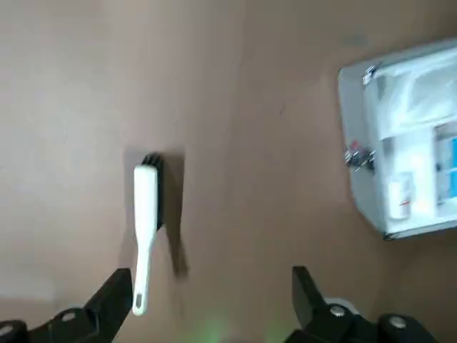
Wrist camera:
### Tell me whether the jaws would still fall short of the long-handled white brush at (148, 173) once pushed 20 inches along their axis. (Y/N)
N

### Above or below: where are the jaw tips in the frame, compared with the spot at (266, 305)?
Above

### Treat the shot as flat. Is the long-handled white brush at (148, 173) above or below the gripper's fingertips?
Above

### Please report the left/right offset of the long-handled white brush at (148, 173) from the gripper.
Left by 12.6 centimeters

